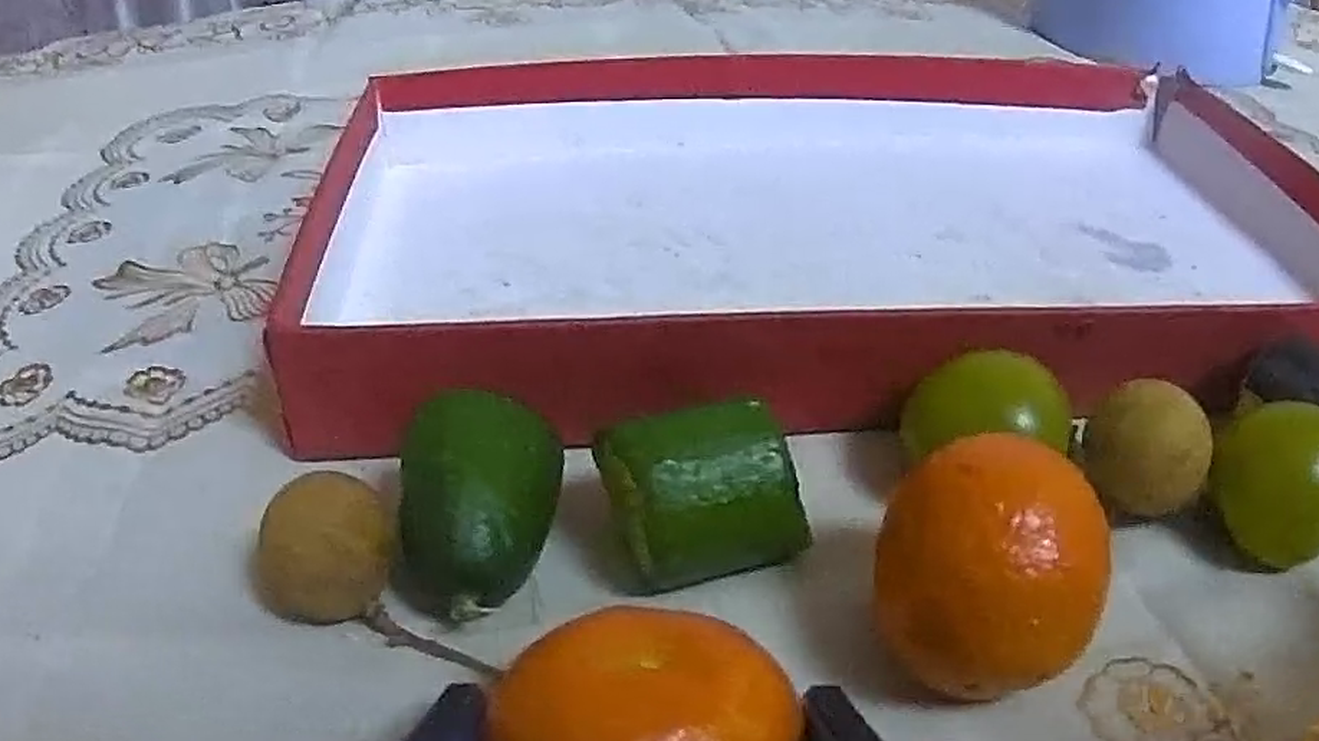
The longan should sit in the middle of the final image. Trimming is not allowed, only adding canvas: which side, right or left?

left

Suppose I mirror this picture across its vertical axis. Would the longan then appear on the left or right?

right

